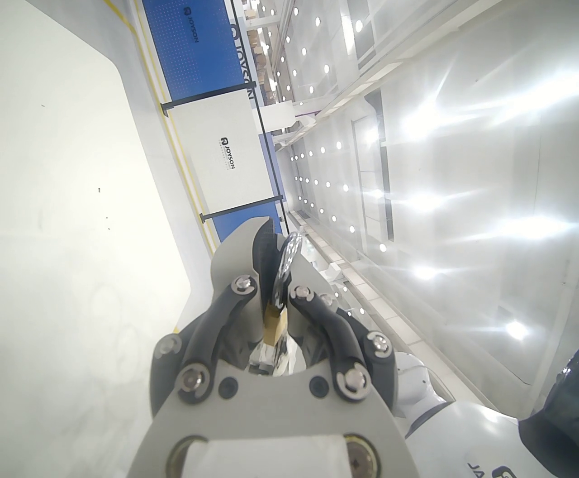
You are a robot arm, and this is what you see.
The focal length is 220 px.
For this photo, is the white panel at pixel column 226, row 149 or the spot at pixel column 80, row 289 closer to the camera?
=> spot at pixel column 80, row 289
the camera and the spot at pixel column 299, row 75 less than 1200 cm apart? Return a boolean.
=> True
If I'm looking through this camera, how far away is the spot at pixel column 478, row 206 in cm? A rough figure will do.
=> 328
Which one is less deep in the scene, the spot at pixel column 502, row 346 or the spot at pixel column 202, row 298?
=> spot at pixel column 202, row 298
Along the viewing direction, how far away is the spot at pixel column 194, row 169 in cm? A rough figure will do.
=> 281
